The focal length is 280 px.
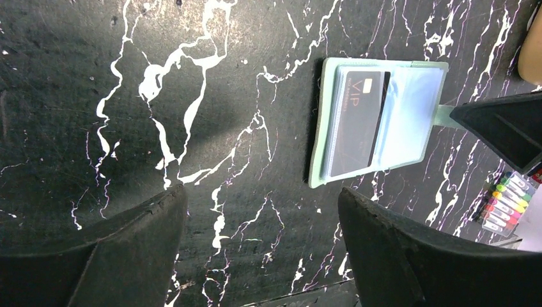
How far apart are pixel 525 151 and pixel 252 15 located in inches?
9.52

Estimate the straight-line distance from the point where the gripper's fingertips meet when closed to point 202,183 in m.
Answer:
0.06

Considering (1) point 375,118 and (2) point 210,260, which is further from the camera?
(1) point 375,118

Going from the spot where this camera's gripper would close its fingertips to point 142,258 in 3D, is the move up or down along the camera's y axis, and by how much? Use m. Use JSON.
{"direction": "down", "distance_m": 0.017}

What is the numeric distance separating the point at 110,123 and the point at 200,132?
51 millimetres

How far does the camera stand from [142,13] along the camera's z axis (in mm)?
139

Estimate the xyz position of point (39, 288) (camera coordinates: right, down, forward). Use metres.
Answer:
(-0.045, 0.026, 0.054)

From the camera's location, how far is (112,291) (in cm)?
7.6

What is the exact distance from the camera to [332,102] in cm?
20.8

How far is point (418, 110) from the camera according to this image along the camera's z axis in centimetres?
26.5

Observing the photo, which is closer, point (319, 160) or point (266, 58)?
point (266, 58)

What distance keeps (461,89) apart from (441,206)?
0.17m

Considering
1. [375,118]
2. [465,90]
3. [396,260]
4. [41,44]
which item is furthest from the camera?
[465,90]

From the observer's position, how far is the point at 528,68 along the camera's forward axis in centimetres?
32.9

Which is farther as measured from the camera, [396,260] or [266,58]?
[266,58]

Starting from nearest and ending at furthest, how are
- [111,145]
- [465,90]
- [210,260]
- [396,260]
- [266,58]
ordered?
[396,260]
[111,145]
[266,58]
[210,260]
[465,90]

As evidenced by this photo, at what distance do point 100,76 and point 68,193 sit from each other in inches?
2.65

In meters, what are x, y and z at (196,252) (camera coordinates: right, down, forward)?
(-0.052, 0.073, 0.208)

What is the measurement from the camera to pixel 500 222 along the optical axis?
48.2 cm

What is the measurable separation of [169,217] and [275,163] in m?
0.11

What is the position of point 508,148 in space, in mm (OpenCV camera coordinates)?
(206, -7, 232)

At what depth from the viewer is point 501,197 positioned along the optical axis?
44.8 centimetres

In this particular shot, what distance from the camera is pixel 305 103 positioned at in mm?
208

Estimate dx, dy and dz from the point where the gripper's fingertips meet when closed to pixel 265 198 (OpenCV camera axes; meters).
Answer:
(0.002, 0.016, 0.072)

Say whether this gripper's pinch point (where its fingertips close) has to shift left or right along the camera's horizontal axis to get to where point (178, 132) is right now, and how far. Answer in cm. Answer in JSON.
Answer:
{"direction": "left", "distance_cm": 5.1}

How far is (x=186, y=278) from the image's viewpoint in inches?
8.33

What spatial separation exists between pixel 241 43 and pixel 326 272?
24.8 cm
